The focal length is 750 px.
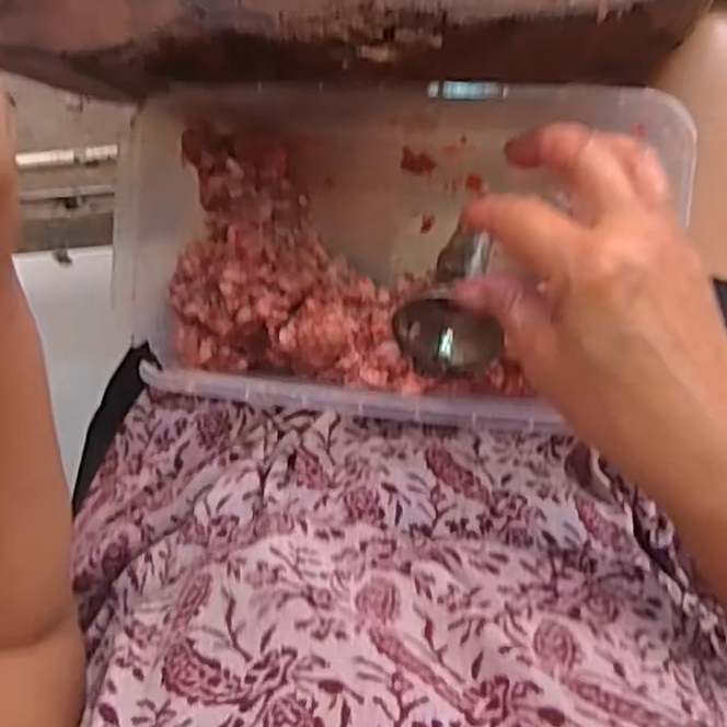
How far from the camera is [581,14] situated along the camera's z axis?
0.292 m

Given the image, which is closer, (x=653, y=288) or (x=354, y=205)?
(x=653, y=288)

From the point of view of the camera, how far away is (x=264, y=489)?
1.193 feet

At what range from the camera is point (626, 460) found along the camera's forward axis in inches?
10.96

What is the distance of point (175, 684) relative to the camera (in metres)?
0.256

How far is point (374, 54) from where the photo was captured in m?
0.300

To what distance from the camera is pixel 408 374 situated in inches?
14.64

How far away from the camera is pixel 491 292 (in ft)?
1.059

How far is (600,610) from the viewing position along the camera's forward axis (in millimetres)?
314

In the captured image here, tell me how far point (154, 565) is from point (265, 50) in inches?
9.96

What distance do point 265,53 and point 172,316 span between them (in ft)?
0.480

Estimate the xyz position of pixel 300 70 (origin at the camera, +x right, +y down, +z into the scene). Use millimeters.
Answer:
(-27, -124, 319)

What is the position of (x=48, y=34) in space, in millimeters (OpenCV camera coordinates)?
(-123, -129, 294)

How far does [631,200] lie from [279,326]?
0.175 metres

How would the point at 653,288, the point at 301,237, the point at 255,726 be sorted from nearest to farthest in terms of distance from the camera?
the point at 255,726 → the point at 653,288 → the point at 301,237

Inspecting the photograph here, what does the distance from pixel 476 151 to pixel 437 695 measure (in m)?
0.274

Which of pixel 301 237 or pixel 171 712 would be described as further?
pixel 301 237

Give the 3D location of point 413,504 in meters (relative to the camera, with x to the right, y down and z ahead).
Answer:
(0.023, 0.066, 0.353)

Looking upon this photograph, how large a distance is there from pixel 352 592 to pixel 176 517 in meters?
0.135

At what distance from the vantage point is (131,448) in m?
0.425

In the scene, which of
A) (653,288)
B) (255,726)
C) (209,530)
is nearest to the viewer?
(255,726)

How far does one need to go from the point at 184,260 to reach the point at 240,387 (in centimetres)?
7.5

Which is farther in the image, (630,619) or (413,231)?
(413,231)
